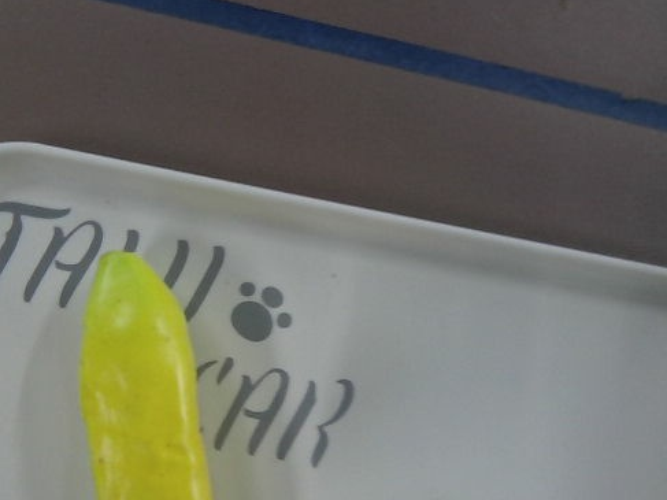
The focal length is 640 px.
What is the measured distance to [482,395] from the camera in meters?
0.22

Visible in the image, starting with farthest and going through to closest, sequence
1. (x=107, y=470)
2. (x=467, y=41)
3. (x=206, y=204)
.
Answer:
(x=467, y=41) → (x=206, y=204) → (x=107, y=470)

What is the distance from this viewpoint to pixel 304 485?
206 mm

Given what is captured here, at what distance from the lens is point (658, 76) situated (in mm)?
236

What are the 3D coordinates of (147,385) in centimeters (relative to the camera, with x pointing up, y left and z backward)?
(-3.7, 5.1, -17.2)

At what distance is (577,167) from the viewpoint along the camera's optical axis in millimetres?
229

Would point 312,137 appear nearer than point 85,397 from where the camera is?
No

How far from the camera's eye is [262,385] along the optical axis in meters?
0.21

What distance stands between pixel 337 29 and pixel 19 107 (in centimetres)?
11.0

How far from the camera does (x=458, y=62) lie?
22.6cm

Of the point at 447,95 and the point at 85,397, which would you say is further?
the point at 447,95

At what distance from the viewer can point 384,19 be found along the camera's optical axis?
0.22 meters

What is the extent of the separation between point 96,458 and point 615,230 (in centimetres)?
18.5

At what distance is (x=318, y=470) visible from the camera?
0.21 m

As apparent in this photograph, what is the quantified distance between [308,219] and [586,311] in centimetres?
10.0

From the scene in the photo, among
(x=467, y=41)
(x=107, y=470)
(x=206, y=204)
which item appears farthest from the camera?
(x=467, y=41)

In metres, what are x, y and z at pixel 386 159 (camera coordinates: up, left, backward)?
(0.031, -0.018, -0.220)

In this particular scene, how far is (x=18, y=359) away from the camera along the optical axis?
195 mm

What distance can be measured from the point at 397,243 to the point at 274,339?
52 mm

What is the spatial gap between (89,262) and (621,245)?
0.594 ft

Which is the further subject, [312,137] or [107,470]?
[312,137]

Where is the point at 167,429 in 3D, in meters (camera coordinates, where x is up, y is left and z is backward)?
(-0.049, 0.045, -0.172)

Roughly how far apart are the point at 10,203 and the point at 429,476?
161mm
